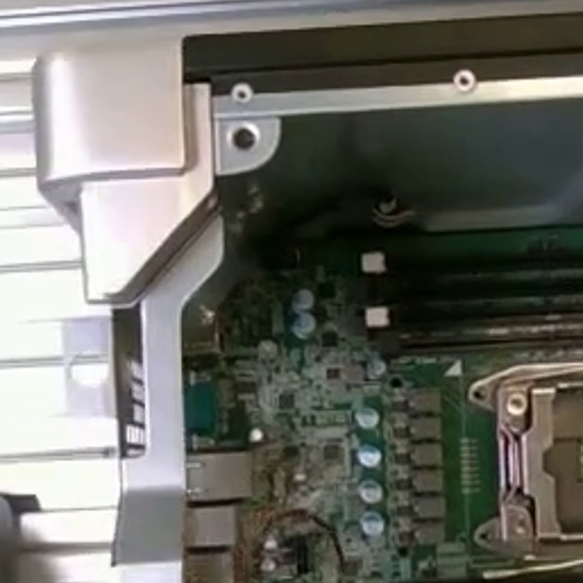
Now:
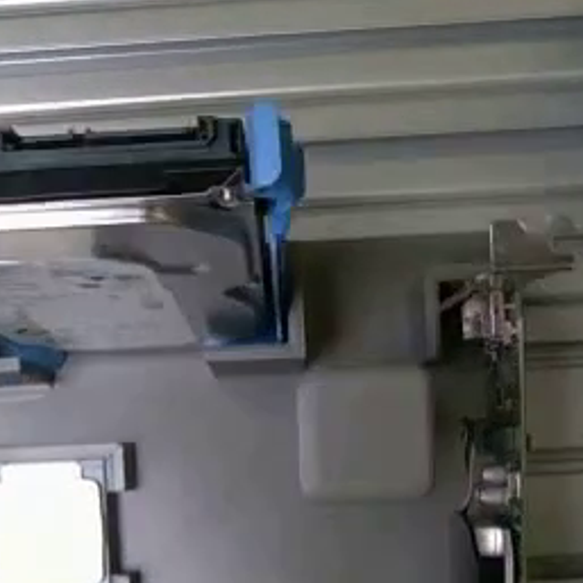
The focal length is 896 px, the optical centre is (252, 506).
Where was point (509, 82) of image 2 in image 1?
[9, 360]
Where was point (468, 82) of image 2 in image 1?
out of view
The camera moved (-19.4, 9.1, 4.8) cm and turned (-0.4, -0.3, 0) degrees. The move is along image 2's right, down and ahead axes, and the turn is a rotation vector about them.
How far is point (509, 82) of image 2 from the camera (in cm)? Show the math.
Match in image 1: (9, 360)
Lens distortion: small
Without the rotation = (9, 360) rotated by (0.4, 0.3, 0) degrees = (14, 354)
Shift in x = 14 - 509 = -495 px
Pixels from centre = 14 - 252 = -238 px
Depth = (focal length * move right - pixels from centre * move ahead) / shift = (896 * (-19.4) - (-238) * 4.8) / (-495) = (-17382.4 - (-1142.4)) / (-495) = -16240 / (-495) = 32.8 cm
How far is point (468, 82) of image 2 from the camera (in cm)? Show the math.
Match in image 1: out of view, so can't triangulate
Depth ~ 32.6 cm
